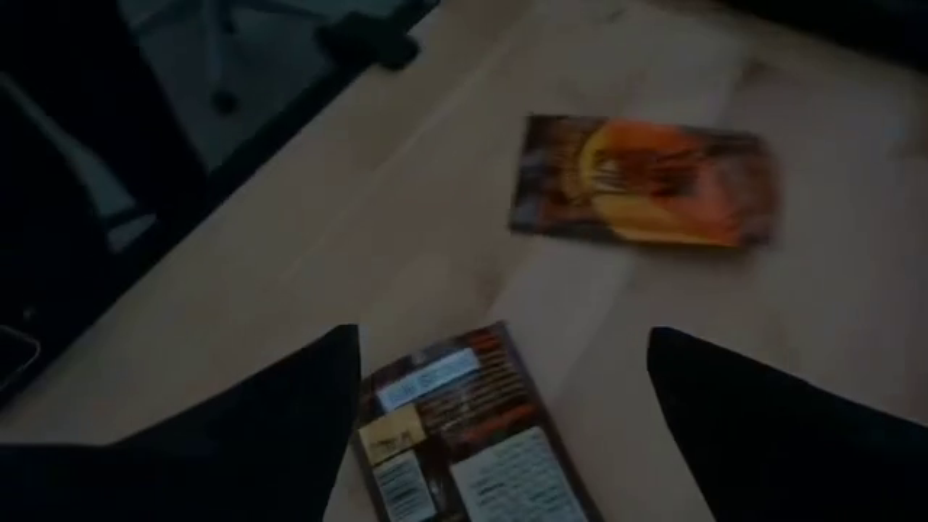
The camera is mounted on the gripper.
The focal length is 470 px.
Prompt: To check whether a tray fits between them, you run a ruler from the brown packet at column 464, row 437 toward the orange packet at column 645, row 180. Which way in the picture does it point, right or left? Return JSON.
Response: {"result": "right"}

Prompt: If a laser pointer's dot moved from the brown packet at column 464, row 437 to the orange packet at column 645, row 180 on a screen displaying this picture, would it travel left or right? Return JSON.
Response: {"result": "right"}

